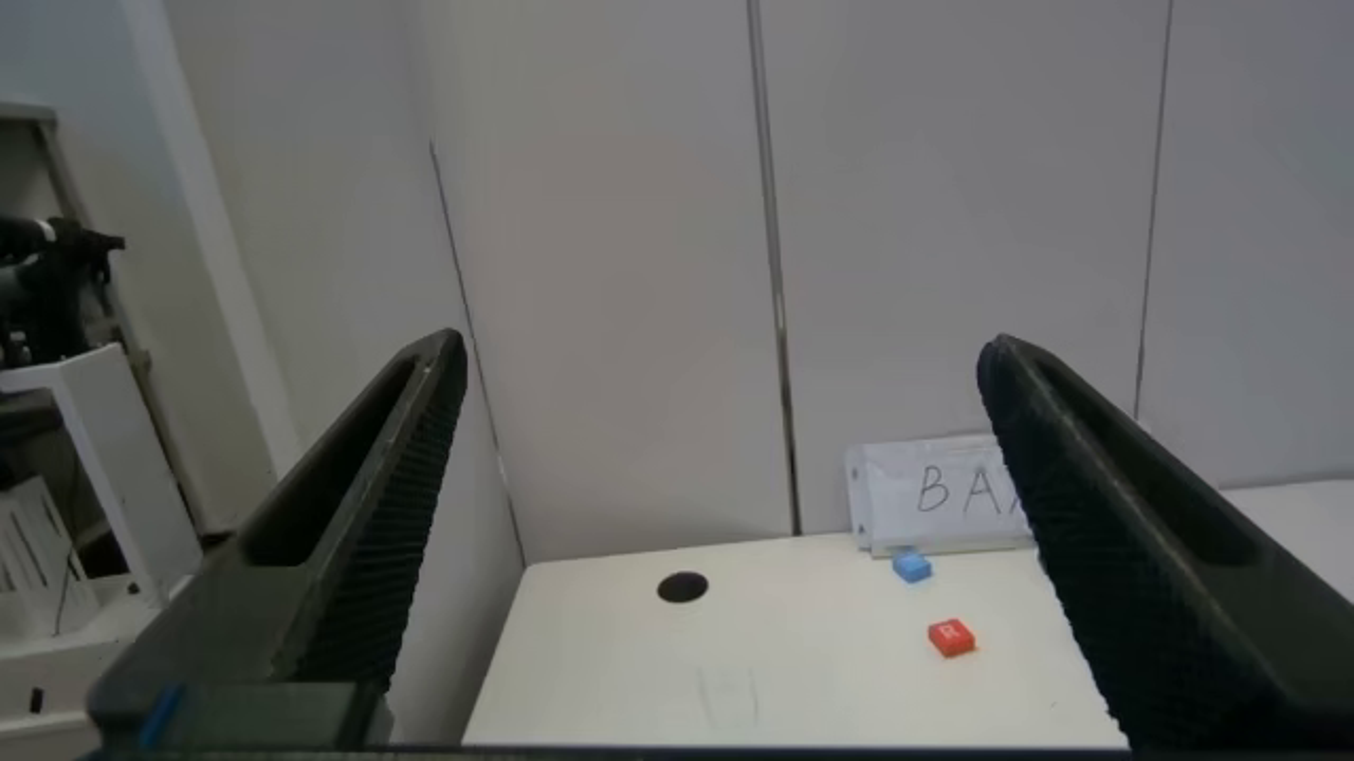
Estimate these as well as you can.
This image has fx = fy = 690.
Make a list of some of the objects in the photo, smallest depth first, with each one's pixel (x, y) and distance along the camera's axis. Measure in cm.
red block: [950, 637], 63.3 cm
blue block: [912, 567], 74.4 cm
white paper sign: [948, 493], 79.4 cm

